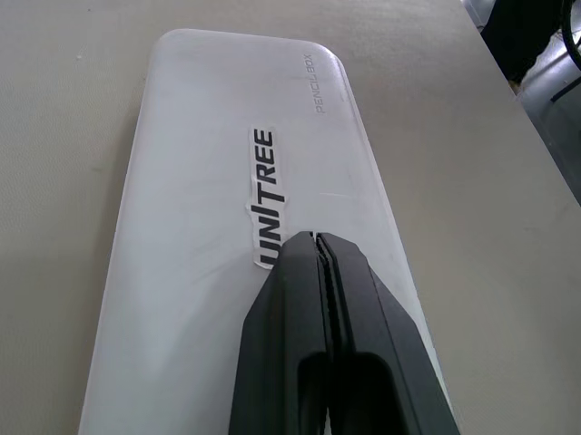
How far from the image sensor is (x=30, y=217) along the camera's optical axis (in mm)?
126

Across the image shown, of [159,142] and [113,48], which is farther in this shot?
[113,48]

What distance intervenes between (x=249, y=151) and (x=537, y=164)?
0.17 m

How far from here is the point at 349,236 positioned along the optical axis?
0.12m

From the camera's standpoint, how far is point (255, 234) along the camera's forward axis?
11.1 cm

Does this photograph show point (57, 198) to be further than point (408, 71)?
No

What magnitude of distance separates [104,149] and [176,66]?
52 mm

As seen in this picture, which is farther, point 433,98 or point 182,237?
point 433,98

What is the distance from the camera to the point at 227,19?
20.7 cm

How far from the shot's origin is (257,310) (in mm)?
77

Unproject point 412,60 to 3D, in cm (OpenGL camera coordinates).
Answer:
(8.1, 10.6, -23.6)

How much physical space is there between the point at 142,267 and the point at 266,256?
0.04 m

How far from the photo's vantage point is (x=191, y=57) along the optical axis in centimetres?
16.8

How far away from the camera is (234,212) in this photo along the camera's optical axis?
11.6 cm

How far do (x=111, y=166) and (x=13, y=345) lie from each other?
0.07 meters

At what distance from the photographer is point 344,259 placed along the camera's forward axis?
0.270 feet

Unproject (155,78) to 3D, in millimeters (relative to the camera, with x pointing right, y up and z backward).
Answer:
(-61, 64, -160)
